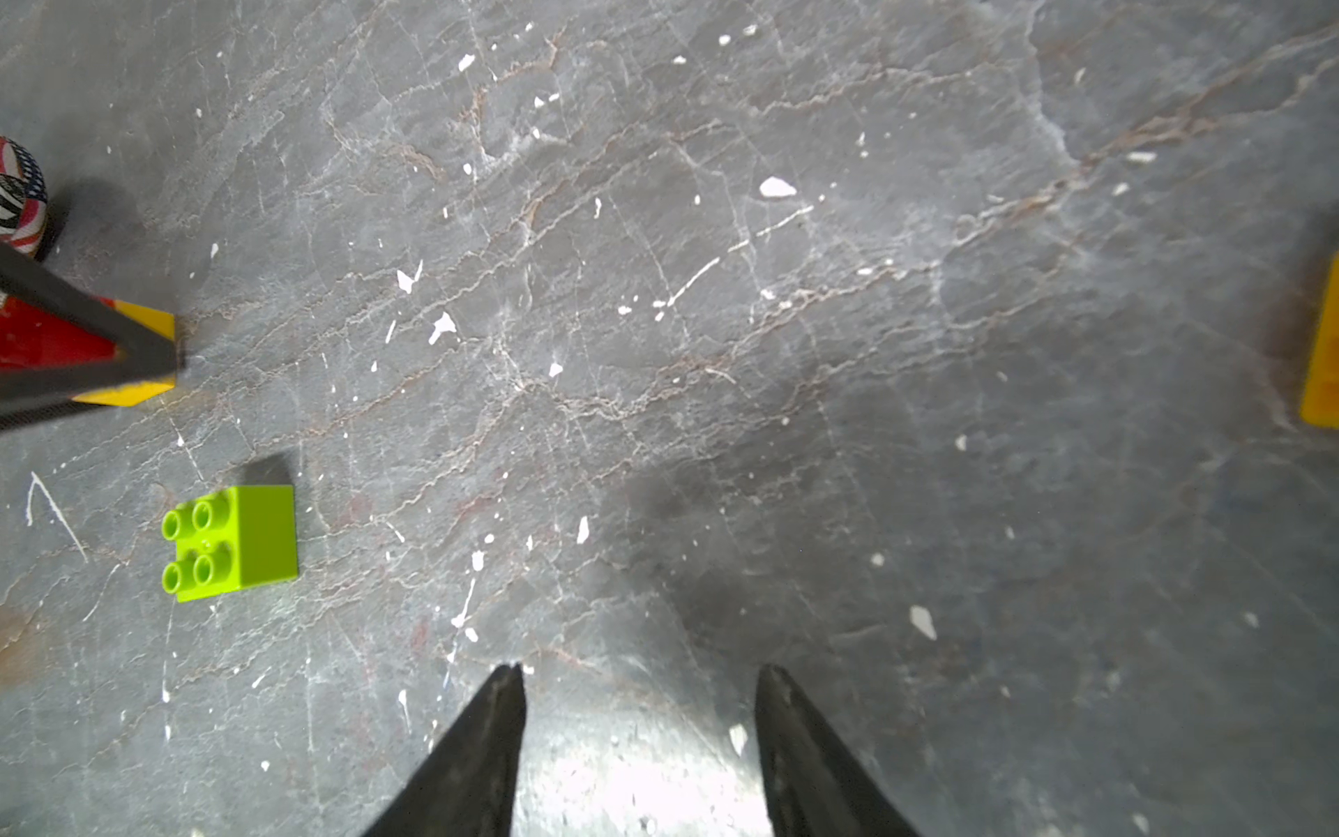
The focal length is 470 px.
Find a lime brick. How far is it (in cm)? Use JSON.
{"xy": [238, 540], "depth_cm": 15.2}
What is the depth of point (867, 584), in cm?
10.9
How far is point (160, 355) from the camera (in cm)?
18.6
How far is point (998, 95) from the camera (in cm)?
11.1
